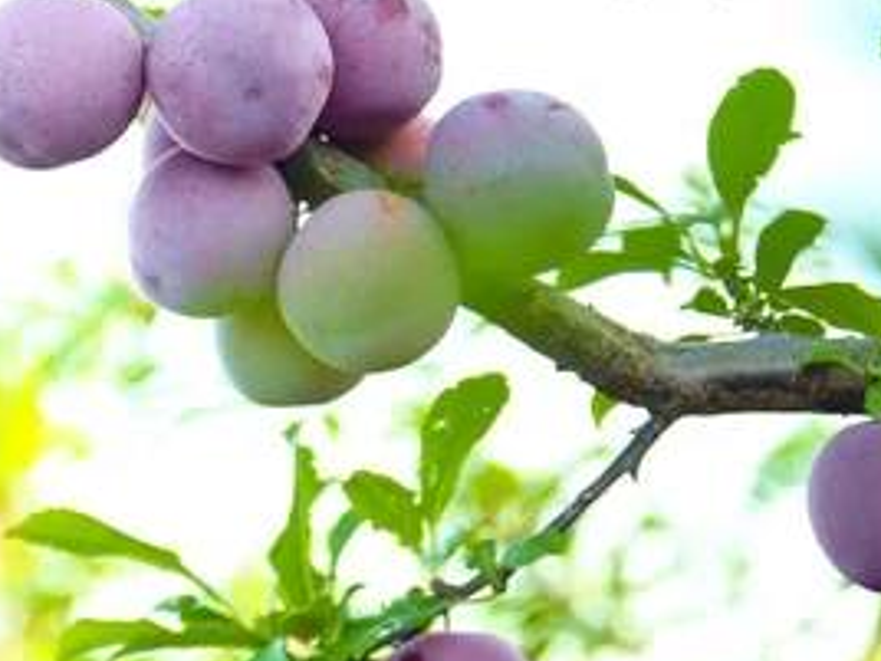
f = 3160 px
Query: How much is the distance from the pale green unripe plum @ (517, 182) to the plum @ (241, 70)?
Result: About 6.4 cm apart.
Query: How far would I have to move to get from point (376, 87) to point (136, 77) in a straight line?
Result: That's roughly 5.1 cm.
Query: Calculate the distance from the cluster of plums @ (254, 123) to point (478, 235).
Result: Looks like 5.5 cm.
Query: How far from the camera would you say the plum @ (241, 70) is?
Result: Approximately 63.7 cm.
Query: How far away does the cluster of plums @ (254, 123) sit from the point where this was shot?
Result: I'd estimate 64.1 cm.
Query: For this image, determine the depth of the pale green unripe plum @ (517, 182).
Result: The camera is 65.1 cm from the pale green unripe plum @ (517, 182).
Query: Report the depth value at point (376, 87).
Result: Roughly 67.5 cm from the viewpoint.
